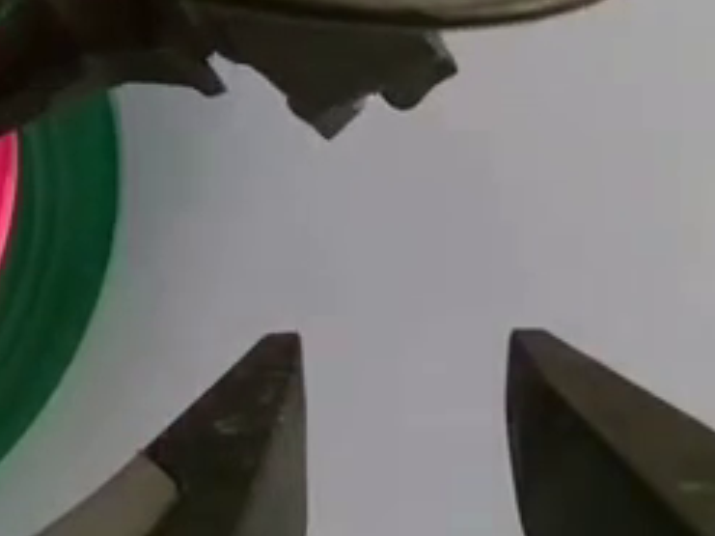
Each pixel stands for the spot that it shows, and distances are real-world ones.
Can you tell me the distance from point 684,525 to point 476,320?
1.030 ft

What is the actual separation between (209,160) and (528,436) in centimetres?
26.7

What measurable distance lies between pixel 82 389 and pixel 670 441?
10.09 inches

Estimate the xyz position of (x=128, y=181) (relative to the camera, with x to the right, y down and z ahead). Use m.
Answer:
(-0.081, -0.031, 0.330)

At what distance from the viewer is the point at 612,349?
40.4cm

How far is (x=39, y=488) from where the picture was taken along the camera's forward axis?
29.2cm

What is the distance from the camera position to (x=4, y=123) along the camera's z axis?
237 millimetres

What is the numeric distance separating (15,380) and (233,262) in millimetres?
93

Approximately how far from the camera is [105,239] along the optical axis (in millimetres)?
298

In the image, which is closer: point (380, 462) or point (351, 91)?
point (351, 91)

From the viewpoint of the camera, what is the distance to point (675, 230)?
436mm

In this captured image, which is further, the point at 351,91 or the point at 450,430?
the point at 450,430

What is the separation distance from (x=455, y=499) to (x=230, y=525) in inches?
11.91

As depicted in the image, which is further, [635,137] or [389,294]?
[635,137]

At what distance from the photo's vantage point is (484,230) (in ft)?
1.285

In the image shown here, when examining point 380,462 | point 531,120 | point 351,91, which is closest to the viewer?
point 351,91

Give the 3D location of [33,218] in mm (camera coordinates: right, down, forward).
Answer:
(-102, -15, 292)

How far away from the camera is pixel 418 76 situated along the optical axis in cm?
19.2

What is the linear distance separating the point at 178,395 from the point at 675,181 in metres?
0.256

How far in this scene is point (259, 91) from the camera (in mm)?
362

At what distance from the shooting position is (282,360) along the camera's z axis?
96 millimetres

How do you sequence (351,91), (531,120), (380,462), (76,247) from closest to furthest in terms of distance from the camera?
(351,91) < (76,247) < (380,462) < (531,120)

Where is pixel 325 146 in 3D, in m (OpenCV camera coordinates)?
(-0.013, -0.048, 0.369)
